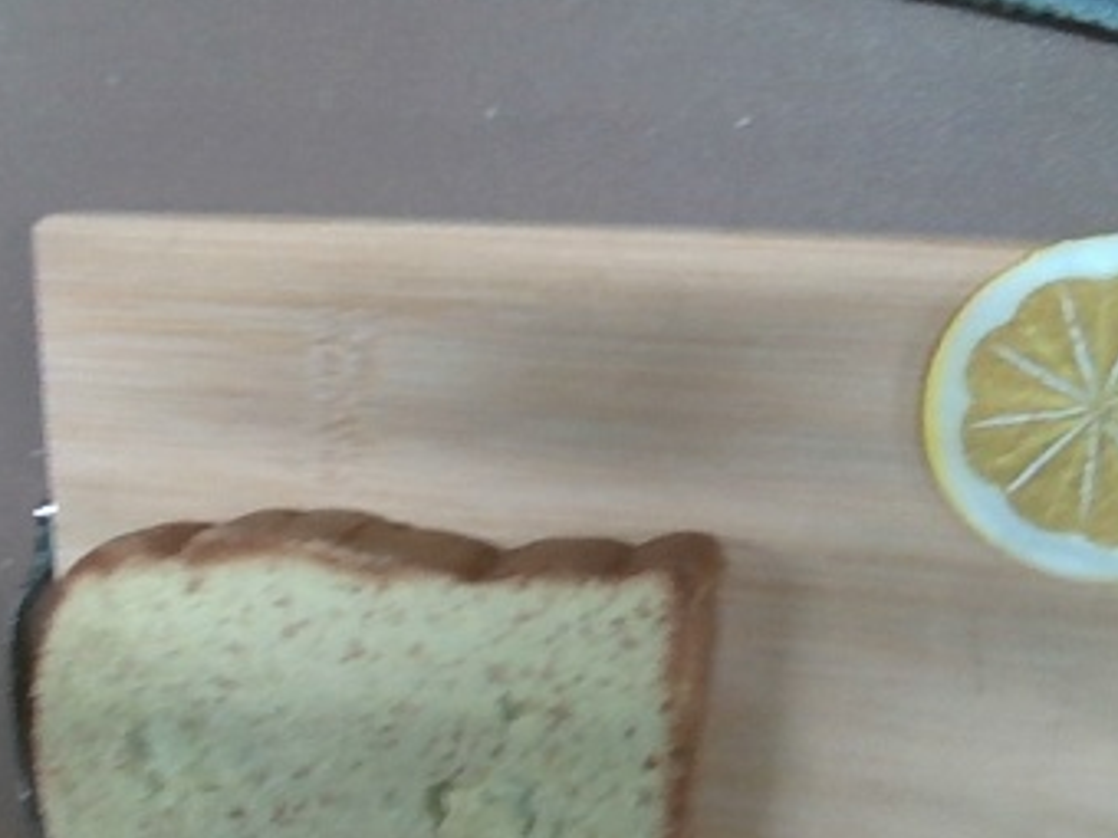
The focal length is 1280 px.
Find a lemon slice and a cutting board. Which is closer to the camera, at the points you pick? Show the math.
Lemon slice: pixel (1116, 395), depth ≈ 21.1 cm
Cutting board: pixel (991, 780), depth ≈ 23.5 cm
Compare the depths: 21.1 < 23.5
Closer: lemon slice
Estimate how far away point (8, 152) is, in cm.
27.8
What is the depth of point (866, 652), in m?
0.237
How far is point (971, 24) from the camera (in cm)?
21.7
